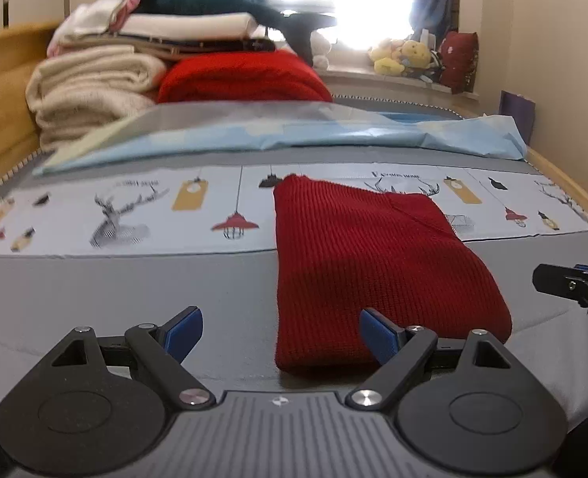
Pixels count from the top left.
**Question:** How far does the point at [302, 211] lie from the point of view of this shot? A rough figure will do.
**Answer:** 365 mm

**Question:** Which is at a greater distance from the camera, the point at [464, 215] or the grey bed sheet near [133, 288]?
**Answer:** the point at [464, 215]

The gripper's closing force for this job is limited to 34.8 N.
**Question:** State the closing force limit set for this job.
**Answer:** 34.8 N

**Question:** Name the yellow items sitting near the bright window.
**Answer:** Soft toys

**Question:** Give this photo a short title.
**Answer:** Gripper facing folded red fabric

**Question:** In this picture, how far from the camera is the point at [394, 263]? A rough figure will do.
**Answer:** 288 mm

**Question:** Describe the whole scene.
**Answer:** A black gripper with blue pads faces a folded piece of dark red fabric on a grey cloth-covered surface. Behind it runs a white strip printed with deer and lamps, and further back are stacked textiles. Soft toys sit by a bright window.

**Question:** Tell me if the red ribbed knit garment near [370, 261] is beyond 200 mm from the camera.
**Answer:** yes

